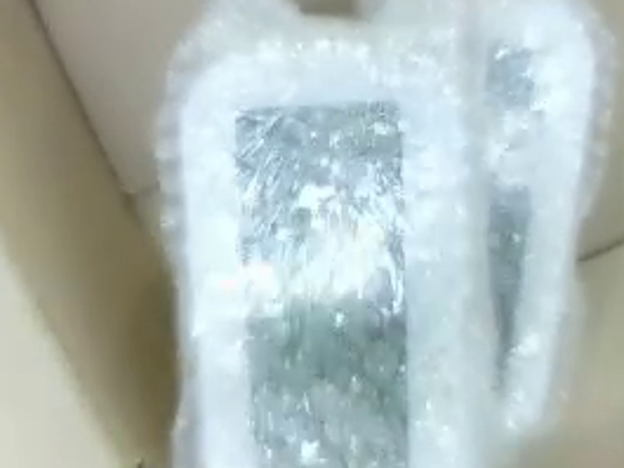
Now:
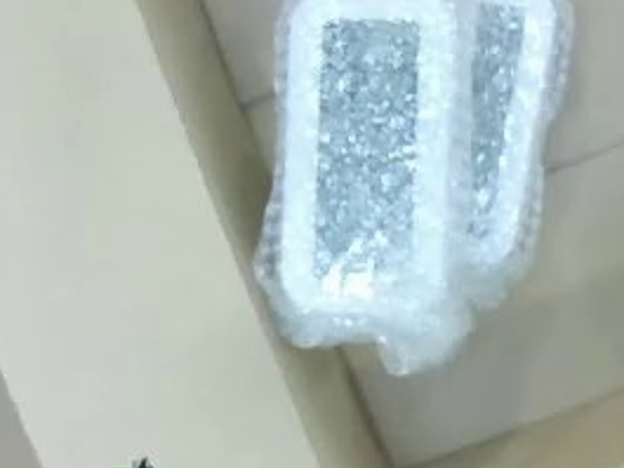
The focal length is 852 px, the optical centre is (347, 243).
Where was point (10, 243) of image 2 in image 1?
out of view
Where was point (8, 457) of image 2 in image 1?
out of view
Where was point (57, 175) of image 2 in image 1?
out of view
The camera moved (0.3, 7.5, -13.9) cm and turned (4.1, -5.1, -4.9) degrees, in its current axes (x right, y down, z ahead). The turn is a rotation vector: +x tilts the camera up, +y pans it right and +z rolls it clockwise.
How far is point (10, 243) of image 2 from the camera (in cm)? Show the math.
Same point in image 1: out of view, so can't triangulate
Depth ≈ 36.0 cm
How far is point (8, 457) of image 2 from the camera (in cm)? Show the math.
Same point in image 1: out of view, so can't triangulate
Depth ≈ 50.8 cm
